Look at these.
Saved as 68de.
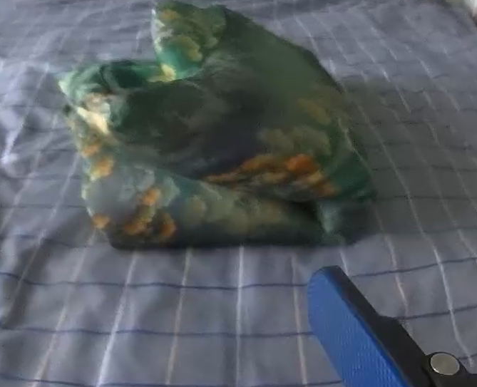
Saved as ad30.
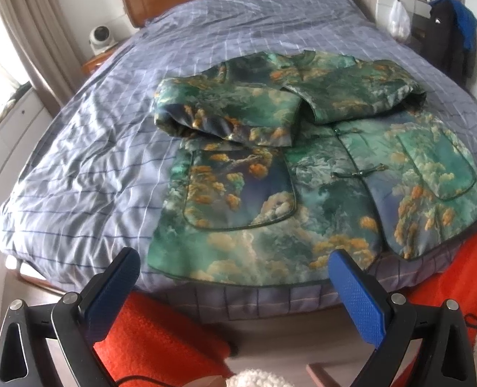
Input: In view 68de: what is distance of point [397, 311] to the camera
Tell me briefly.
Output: Somewhere near 36 cm.
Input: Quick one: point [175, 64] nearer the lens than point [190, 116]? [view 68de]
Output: Nope
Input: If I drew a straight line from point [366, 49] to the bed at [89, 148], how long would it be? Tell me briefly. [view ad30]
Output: About 92 cm, straight-line.
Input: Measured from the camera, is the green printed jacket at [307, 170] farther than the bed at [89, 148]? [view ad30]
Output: Nope
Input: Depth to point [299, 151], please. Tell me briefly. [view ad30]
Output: Roughly 33 cm from the viewpoint.
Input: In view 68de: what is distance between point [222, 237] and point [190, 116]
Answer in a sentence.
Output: My estimate is 13 cm.
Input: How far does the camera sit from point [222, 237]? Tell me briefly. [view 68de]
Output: 41 cm.
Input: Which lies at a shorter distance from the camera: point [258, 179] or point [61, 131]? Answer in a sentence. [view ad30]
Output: Pretty sure it's point [258, 179].
